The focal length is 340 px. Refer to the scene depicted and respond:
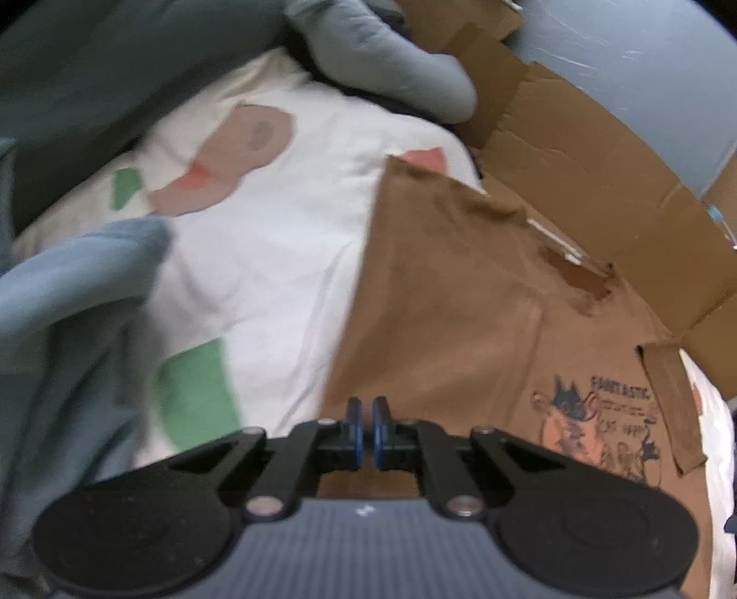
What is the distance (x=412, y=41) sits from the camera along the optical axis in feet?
1.279

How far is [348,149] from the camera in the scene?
26.9 centimetres

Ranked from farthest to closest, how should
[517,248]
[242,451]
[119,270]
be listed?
[517,248]
[119,270]
[242,451]

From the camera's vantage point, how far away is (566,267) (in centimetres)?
35.8

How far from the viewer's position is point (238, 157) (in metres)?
0.253

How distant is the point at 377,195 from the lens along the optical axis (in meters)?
0.252

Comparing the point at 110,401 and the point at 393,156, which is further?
the point at 393,156

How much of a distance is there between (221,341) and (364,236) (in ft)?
0.441

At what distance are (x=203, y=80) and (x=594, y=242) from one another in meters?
0.597

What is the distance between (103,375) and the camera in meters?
0.125

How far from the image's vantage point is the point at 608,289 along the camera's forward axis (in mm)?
372

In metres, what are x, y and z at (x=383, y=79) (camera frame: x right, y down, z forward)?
(0.018, -0.254, 0.288)

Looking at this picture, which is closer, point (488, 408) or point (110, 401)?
point (110, 401)

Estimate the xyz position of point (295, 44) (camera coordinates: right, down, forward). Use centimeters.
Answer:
(-8.4, -33.2, 29.6)

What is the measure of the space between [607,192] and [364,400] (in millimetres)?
508

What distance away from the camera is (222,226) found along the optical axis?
0.739 feet

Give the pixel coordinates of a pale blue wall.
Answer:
(622, 60)

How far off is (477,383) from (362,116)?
0.872ft
